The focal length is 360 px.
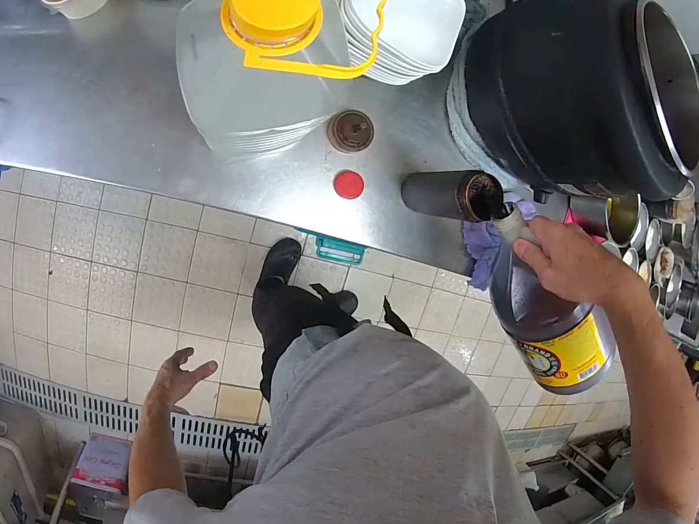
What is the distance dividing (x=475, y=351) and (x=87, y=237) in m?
1.875

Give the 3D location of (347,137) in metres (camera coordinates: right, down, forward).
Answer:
(-0.001, -0.169, 0.464)

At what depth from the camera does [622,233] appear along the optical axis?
64.2 cm

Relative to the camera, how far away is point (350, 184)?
49.1 cm

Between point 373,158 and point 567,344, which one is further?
point 373,158

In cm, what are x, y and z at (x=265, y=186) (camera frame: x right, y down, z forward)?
(-11.3, -10.4, 46.8)

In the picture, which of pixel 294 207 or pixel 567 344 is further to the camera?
pixel 294 207

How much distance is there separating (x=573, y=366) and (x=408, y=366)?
9.02 inches

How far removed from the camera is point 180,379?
22.58 inches

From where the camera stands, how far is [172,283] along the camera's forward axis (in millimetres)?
1223

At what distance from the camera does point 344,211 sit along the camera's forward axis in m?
0.507

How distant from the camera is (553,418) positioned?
2.167m

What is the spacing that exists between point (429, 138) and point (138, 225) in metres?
1.093

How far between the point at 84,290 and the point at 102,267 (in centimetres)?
13.1

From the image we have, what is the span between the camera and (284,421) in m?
0.362

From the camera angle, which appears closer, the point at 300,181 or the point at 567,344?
the point at 567,344

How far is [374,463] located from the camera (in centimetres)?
23.7

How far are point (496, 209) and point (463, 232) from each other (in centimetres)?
18.6

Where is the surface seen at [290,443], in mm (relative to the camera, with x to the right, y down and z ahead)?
(-59, 183, 324)

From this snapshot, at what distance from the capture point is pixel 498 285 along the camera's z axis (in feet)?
1.341

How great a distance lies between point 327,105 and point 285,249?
0.841 m
